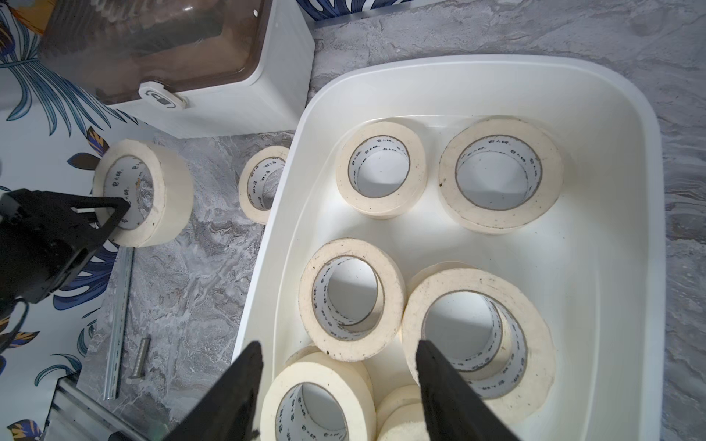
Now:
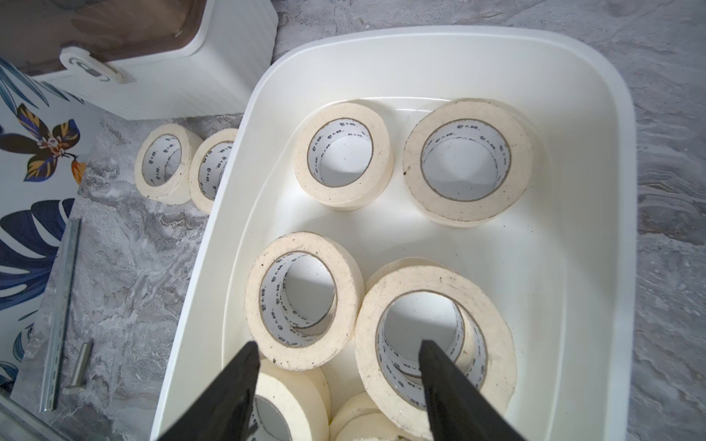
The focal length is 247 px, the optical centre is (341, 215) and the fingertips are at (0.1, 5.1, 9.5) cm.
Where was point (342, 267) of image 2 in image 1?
[388, 269]
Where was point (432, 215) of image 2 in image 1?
[468, 222]
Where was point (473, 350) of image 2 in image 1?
[511, 345]
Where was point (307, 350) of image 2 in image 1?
[358, 343]
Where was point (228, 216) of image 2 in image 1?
[281, 224]
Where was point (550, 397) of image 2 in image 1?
[587, 389]
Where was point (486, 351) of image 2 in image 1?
[525, 345]
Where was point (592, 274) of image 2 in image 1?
[624, 277]
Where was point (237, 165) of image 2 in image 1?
[289, 179]
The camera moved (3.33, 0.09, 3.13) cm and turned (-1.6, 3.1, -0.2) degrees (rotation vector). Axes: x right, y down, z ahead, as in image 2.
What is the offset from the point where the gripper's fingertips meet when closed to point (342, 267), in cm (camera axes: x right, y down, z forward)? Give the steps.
Match in image 1: (388, 269)
Lens distortion: small
Without the rotation = (388, 269) rotated by (1.6, -3.1, 0.2) degrees = (374, 262)
Disparity in x = 374 - 342 = 32 px
Pixels from centre = 374 - 341 = 33 px
Depth = (focal length * move right - pixels from centre * move ahead) / disparity = (247 * 3.33 - 33 * 3.13) / 32 = (822.51 - 103.29) / 32 = 719.22 / 32 = 22.5 cm
Right of the camera ≈ 0.0 cm
Down from the camera ≈ 4.4 cm
From the fingertips = (right, down, depth) - fingertips = (0.0, 4.4, 22.5) - (0.1, 5.1, 9.5) = (-0.1, -0.7, 13.0) cm
Is that point where the fingertips would close? no
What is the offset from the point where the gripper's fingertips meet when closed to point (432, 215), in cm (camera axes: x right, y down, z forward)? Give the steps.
Match in image 1: (468, 222)
Lens distortion: small
Without the rotation = (468, 222) rotated by (1.6, -3.1, 0.2) degrees = (451, 215)
Disparity in x = 451 - 432 = 19 px
Pixels from centre = 451 - 341 = 110 px
Depth = (focal length * move right - pixels from centre * move ahead) / disparity = (247 * 3.33 - 110 * 3.13) / 19 = (822.51 - 344.3) / 19 = 478.21 / 19 = 25.2 cm
Right of the camera = (x - centre x) * depth / focal length = (432 - 341) * 25.2 / 247 = 9.3 cm
Down from the camera = (y - centre y) * depth / focal length = (215 - 215) * 25.2 / 247 = 0.0 cm
From the fingertips = (right, down, depth) - fingertips = (9.3, 0.0, 25.2) - (0.1, 5.1, 9.5) = (9.2, -5.1, 15.7) cm
Is that point where the fingertips would close? no
